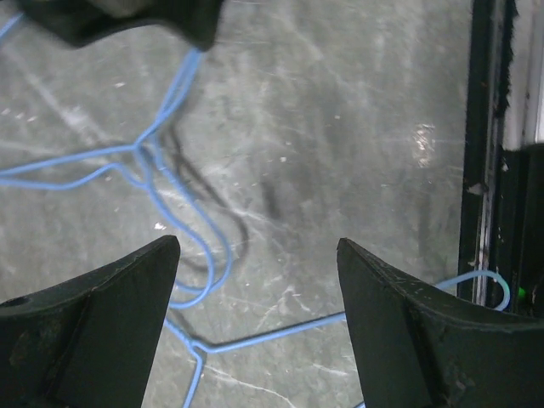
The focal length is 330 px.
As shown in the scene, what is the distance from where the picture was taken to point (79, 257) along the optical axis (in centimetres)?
25.2

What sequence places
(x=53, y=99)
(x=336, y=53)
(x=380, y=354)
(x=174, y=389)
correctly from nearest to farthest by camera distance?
(x=380, y=354), (x=336, y=53), (x=53, y=99), (x=174, y=389)

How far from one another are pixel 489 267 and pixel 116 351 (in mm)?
234

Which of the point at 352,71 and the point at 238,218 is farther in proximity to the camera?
the point at 238,218

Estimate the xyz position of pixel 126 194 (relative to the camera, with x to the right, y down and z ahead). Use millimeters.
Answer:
(-104, -9, 239)

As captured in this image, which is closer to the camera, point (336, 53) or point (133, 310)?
point (133, 310)

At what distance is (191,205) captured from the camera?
0.237 m

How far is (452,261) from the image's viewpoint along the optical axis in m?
0.230

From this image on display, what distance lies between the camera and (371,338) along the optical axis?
114 mm

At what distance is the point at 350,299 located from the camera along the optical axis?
13.8cm

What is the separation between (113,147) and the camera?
232 millimetres

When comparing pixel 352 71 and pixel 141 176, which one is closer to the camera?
pixel 352 71

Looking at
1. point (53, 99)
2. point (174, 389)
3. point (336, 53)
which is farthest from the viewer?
point (174, 389)

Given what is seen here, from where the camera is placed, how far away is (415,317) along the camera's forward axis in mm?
85

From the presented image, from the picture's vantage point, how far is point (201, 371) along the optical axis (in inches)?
10.40

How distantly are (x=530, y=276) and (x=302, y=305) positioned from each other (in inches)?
5.99

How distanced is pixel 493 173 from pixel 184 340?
24.9cm

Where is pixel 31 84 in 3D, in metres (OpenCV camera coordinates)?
(-0.166, -0.084, 0.228)

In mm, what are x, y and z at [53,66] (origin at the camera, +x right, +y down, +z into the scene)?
(-148, -95, 224)

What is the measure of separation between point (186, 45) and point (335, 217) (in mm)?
150

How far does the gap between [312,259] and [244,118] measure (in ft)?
0.356

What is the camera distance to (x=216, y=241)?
0.241 meters

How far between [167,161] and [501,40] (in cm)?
22.8
